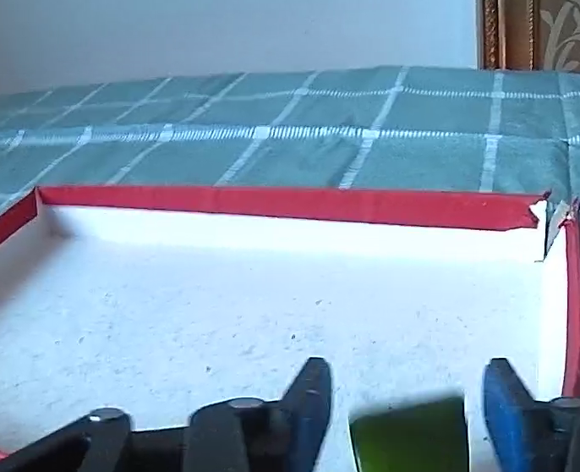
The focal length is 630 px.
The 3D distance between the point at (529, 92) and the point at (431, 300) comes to 31.7 cm.
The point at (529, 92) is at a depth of 51.9 cm.
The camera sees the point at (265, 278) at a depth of 32.0 cm.
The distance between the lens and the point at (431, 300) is 28.5 cm.
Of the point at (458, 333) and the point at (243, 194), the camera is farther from the point at (243, 194).
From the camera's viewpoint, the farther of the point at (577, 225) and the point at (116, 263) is the point at (116, 263).
